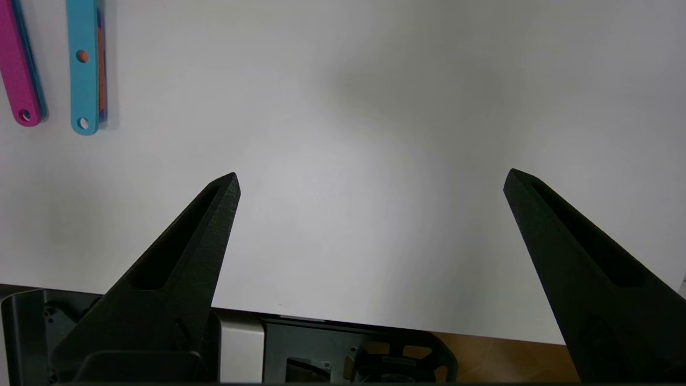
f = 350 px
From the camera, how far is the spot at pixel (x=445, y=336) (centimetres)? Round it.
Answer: about 40 centimetres
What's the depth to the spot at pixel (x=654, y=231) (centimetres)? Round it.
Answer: about 29 centimetres
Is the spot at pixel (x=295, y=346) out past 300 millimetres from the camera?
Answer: yes
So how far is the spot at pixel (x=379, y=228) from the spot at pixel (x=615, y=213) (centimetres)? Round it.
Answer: about 20 centimetres
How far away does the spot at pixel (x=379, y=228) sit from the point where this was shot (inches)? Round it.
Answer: about 12 inches
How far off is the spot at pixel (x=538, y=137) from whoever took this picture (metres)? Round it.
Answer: about 0.28 metres
